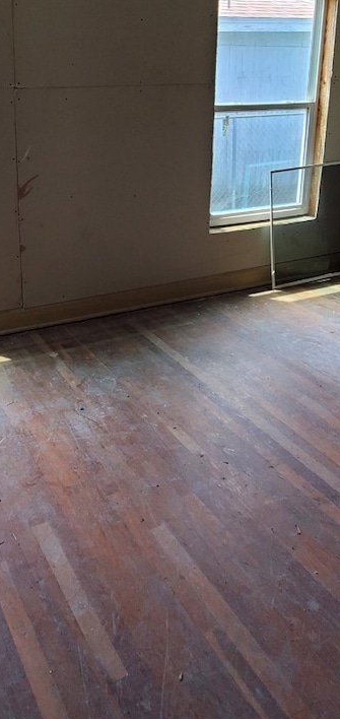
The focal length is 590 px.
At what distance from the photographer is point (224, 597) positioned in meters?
2.01

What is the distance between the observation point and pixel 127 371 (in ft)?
10.6

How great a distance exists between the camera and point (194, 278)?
4.17 meters

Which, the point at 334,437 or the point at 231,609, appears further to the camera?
the point at 334,437

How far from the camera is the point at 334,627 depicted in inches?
76.7

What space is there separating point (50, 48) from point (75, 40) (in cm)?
17

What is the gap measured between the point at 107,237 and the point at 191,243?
0.65 metres

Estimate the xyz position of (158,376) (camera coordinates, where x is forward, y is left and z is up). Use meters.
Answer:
(3.21, 0.06, -0.06)

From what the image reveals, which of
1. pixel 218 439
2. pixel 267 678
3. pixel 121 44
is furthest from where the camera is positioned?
pixel 121 44

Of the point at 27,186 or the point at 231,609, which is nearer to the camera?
the point at 231,609

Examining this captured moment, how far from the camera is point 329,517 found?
2343 millimetres

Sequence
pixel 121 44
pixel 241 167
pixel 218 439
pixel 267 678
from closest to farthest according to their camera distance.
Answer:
pixel 267 678
pixel 218 439
pixel 121 44
pixel 241 167

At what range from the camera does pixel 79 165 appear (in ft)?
11.1

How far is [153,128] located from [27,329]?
1.49 meters

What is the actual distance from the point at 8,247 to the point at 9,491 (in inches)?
61.0

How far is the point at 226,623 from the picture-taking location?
1927mm

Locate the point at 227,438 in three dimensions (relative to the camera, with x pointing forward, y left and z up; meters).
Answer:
(2.74, -0.24, -0.31)

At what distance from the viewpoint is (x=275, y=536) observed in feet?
7.34

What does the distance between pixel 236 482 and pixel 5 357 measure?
1523mm

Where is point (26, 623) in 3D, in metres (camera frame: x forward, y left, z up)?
(1.89, 0.42, -0.73)

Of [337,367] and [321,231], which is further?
[321,231]

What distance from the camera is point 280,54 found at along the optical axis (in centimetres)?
392

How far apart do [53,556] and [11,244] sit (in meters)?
1.89
